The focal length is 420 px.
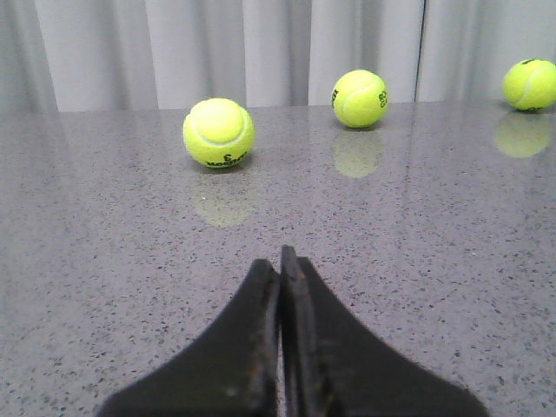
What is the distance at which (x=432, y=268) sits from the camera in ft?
0.837

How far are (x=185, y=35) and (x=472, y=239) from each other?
472 millimetres

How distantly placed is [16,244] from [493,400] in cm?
31.0

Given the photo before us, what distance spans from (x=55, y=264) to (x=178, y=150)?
0.691 feet

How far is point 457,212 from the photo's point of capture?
0.314 m

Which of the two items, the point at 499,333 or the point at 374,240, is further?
the point at 374,240

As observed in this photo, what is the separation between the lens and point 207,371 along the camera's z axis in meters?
0.063

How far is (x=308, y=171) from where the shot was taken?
399 mm

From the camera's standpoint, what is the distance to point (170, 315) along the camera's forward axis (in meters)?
0.230

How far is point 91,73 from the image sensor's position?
620 millimetres

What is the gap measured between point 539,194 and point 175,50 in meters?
0.479

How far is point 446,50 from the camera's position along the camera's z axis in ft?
1.985

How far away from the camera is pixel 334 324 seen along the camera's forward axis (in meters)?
0.080

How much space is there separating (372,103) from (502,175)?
0.170m

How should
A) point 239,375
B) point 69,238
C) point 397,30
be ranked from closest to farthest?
point 239,375
point 69,238
point 397,30

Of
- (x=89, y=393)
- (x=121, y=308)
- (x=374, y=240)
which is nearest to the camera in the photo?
(x=89, y=393)

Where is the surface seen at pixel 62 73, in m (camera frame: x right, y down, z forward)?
(-0.306, -0.164, 0.609)

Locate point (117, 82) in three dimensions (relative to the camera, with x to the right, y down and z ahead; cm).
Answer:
(-23.9, -15.8, 63.7)

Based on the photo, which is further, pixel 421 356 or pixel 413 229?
pixel 413 229

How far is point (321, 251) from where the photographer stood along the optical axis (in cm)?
27.7

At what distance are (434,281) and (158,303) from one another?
0.514ft

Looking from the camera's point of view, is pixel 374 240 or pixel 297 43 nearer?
pixel 374 240

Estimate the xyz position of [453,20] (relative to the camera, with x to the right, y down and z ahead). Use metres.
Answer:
(0.239, -0.231, 0.589)
